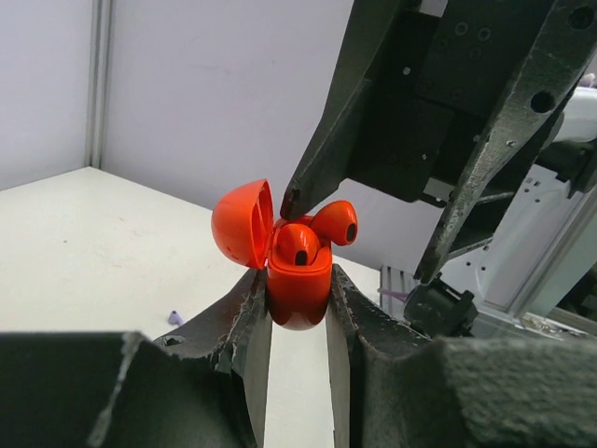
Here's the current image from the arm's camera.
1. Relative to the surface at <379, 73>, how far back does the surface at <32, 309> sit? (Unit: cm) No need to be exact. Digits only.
26
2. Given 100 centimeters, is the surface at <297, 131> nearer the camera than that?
yes
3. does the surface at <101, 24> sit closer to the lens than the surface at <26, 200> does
no
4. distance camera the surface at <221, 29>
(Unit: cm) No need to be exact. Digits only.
71
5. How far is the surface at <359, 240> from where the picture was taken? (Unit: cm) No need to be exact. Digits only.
82
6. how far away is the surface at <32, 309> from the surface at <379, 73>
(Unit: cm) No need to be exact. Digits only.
47
